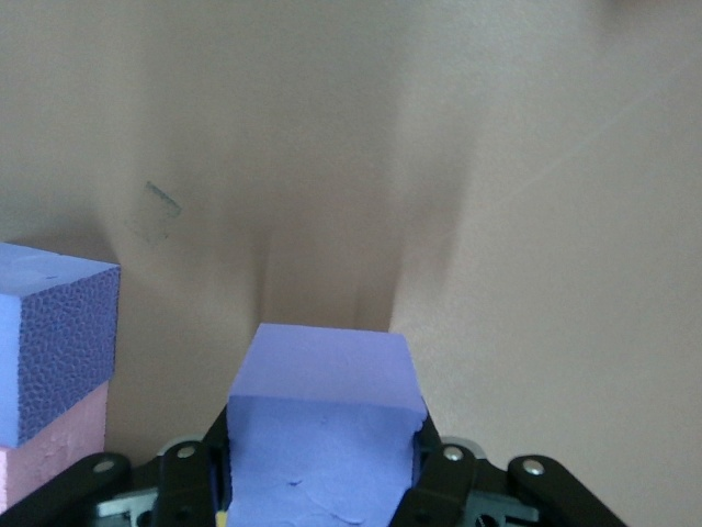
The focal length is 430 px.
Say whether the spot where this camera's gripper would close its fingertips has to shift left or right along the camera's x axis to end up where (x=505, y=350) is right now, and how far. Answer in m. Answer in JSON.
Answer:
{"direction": "right", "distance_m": 0.083}

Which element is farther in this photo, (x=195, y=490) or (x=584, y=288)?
(x=584, y=288)

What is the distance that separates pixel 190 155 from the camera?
7.56 inches

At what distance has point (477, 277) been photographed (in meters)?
0.20

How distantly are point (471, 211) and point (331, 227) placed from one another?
0.06 metres

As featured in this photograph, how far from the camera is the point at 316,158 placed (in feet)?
0.62

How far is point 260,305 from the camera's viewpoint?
20.5 cm

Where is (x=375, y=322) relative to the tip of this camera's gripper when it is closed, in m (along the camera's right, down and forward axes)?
(0.020, -0.036, 0.040)

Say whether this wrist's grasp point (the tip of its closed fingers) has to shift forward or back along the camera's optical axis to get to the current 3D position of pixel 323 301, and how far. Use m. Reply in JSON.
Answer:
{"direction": "forward", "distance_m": 0.039}

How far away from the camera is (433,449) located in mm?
118

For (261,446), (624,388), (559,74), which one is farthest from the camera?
(624,388)

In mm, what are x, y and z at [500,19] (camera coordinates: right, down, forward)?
(61, -104, 176)

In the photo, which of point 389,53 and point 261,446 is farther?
point 389,53

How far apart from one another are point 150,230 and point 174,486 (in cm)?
13.7

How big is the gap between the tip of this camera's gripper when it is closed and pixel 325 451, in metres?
0.04

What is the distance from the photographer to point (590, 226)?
0.628 ft

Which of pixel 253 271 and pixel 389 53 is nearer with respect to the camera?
pixel 389 53

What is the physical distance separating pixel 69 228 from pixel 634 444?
0.30m

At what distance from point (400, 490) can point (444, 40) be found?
0.17 m

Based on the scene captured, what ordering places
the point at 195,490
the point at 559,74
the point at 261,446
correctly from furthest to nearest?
the point at 559,74 → the point at 261,446 → the point at 195,490

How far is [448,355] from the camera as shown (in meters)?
0.21

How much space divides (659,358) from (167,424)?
247 millimetres

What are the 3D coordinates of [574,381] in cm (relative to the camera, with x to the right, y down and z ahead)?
(10.7, 5.5, 20.6)

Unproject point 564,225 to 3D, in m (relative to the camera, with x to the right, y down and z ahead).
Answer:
(0.095, -0.019, 0.192)

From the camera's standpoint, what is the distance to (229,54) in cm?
18.3

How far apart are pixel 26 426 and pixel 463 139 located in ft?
0.69

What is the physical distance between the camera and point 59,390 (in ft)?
0.57
